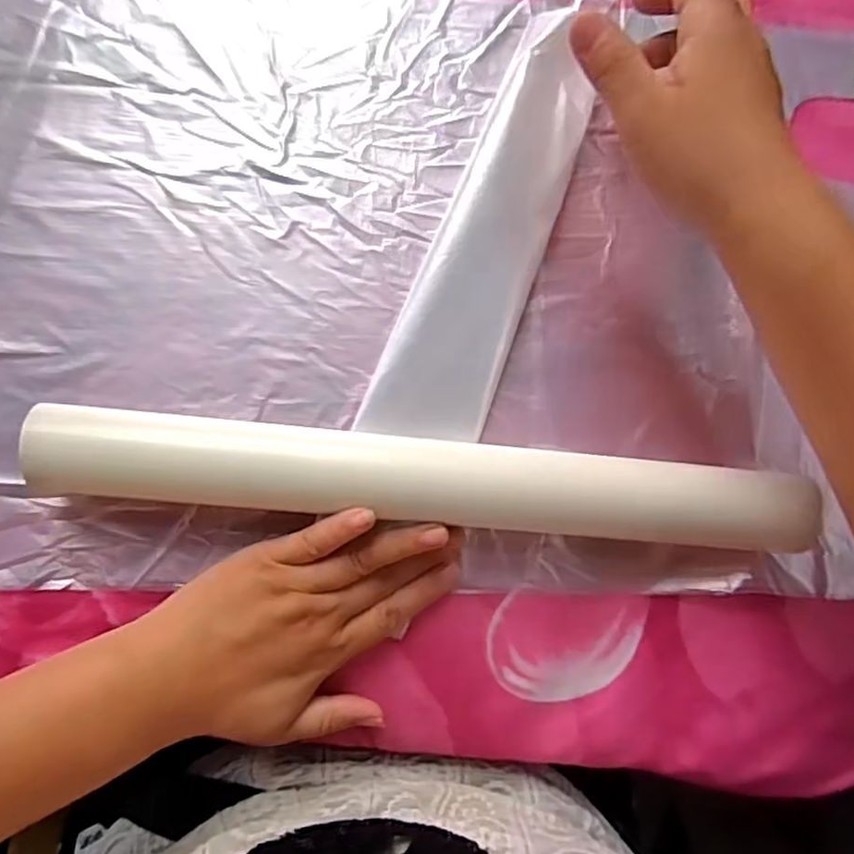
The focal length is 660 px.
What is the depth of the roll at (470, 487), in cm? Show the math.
Edge pixels: (18, 446), (821, 512)
Actual size ≈ 38.0 cm
Size in pixels = √((821 - 18)² + (512 - 446)²) = 806 px
Depth = focal length × actual size / size in pixels = 660 × 38.0 / 806 = 31.1 cm
